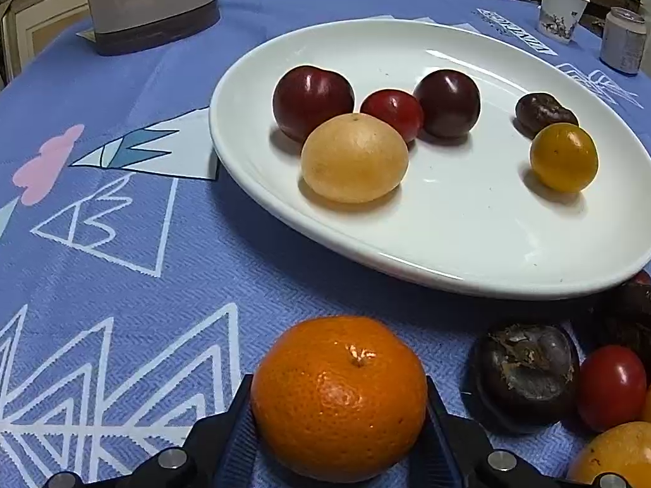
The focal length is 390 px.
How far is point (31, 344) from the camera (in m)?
0.127
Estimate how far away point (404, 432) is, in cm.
9.0
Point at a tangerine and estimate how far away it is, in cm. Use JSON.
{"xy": [339, 394], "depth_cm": 8.7}
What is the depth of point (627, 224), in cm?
15.8
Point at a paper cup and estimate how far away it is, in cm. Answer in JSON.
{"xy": [564, 6], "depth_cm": 36.4}
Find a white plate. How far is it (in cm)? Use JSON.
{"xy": [469, 224], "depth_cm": 16.6}
